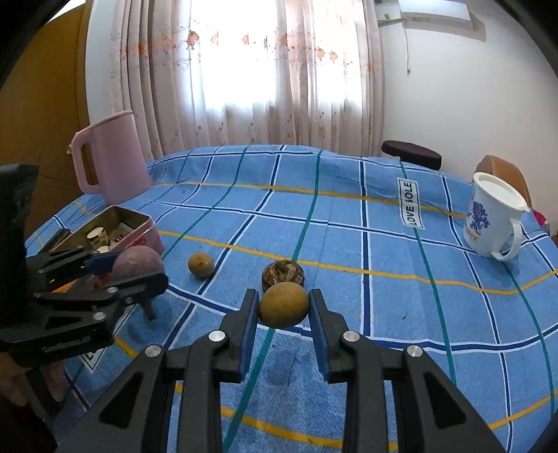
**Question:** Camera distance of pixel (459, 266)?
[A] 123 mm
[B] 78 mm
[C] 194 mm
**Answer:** [C] 194 mm

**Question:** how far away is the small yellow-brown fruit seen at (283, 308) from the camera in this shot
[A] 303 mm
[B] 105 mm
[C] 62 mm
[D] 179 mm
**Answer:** [B] 105 mm

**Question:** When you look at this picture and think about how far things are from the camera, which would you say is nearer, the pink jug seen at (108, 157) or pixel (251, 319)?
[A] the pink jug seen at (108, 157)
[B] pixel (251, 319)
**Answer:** [B] pixel (251, 319)

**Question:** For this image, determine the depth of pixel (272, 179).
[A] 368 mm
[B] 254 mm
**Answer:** [A] 368 mm

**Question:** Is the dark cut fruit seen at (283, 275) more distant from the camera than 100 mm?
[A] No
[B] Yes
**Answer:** [B] Yes

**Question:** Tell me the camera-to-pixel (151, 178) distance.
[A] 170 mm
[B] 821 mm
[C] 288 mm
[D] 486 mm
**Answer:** [D] 486 mm

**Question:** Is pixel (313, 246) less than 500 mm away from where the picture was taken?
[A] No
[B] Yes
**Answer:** [B] Yes

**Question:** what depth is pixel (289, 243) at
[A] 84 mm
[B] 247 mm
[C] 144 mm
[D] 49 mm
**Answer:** [B] 247 mm

